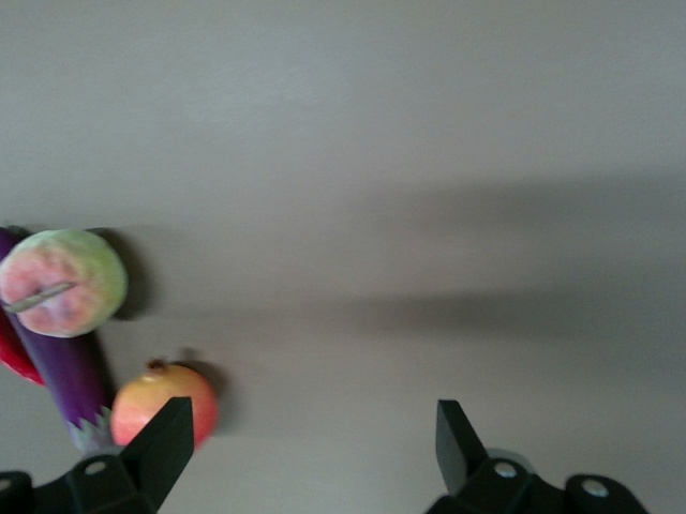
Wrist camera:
If the arm adds an item to the left end of the row formed by the red chili pepper near (x=15, y=358) and the round red-yellow fruit near (x=139, y=401), which one does it go next to, the red chili pepper near (x=15, y=358) or the round red-yellow fruit near (x=139, y=401)? -> The red chili pepper.
If I stand where the camera is, which way do I move my hand to go from the red chili pepper near (x=15, y=358) to the round red-yellow fruit near (x=139, y=401), left or right? -> Right.
If the eggplant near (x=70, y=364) gets towed away from the middle of the image, which side goes last, right or left? -> Right.
